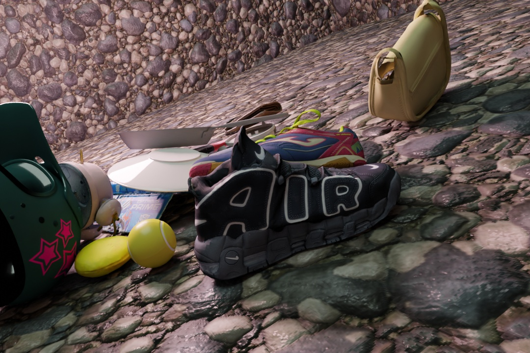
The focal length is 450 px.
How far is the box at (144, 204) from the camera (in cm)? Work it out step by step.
Endpoints: (111, 182), (185, 193)
Physical size ≈ 14.2 cm
Apparent size = √((185 - 111)² + (193 - 182)²) = 75 px
Distance from the camera = focal length · physical size / apparent size = 450 · 14.2 / 75 = 85.2 cm
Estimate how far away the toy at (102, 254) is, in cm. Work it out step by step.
Endpoints: (74, 265), (128, 249)
Physical size ≈ 8.3 cm
Apparent size = √((128 - 74)² + (265 - 249)²) = 56 px
Distance from the camera = focal length · physical size / apparent size = 450 · 8.3 / 56 = 66.7 cm
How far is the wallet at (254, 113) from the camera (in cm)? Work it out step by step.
Endpoints: (226, 130), (280, 103)
Physical size ≈ 12.9 cm
Apparent size = √((280 - 226)² + (130 - 103)²) = 60 px
Distance from the camera = focal length · physical size / apparent size = 450 · 12.9 / 60 = 96.8 cm
